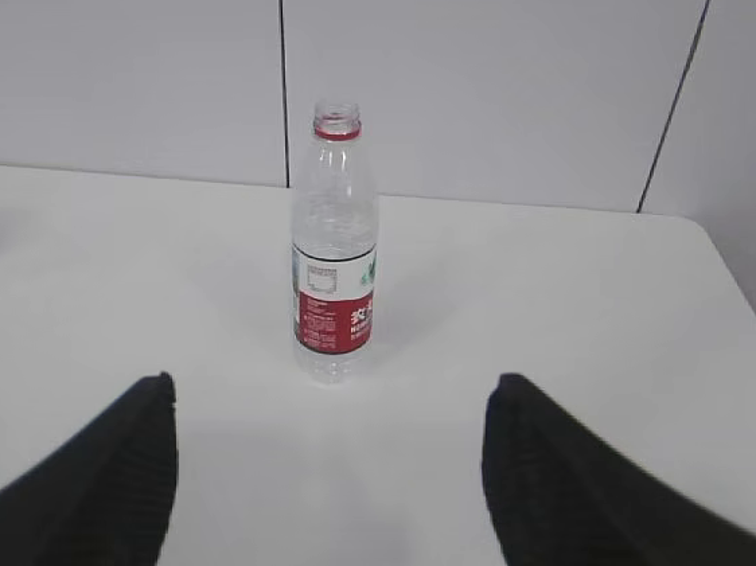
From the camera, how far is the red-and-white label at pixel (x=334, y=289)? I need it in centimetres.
47.0 cm
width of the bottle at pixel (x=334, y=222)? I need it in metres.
0.059 m
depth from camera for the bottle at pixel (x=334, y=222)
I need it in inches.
17.6 in
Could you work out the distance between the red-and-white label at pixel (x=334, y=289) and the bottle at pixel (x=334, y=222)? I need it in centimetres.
5.2 cm
